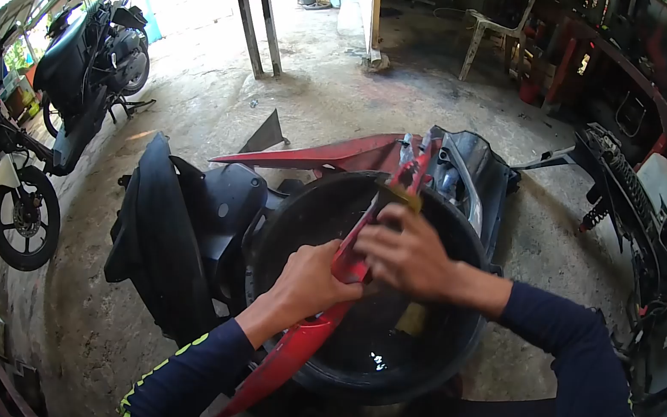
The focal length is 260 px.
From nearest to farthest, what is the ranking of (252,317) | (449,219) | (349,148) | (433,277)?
(252,317), (433,277), (449,219), (349,148)

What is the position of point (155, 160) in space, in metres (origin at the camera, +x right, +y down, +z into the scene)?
(-0.347, -0.091, 0.420)

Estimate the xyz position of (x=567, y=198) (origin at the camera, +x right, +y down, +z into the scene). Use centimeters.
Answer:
(106.9, -3.6, 84.6)

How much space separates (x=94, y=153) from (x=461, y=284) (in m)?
1.910

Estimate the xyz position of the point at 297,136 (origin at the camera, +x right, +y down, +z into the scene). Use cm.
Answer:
(-14.8, -29.1, 103.4)

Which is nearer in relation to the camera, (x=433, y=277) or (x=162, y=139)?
(x=433, y=277)

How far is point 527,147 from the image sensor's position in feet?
3.336

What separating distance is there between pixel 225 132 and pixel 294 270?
3.187 ft

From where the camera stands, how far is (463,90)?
1.277 metres

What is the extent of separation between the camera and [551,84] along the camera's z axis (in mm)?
1061

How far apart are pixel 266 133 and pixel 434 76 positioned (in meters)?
1.118

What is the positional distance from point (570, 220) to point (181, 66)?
9.028ft

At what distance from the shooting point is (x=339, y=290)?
0.312 metres

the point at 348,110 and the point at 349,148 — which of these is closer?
the point at 349,148

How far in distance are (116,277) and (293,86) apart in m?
1.163

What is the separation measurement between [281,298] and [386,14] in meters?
2.519

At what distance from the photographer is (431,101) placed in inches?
47.33

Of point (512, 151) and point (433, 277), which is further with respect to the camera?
point (512, 151)

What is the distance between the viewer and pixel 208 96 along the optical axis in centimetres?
128.7

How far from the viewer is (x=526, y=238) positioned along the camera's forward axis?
0.758 m

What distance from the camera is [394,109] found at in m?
1.159

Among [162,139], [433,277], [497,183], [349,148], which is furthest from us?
[497,183]

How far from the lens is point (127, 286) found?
0.657 m
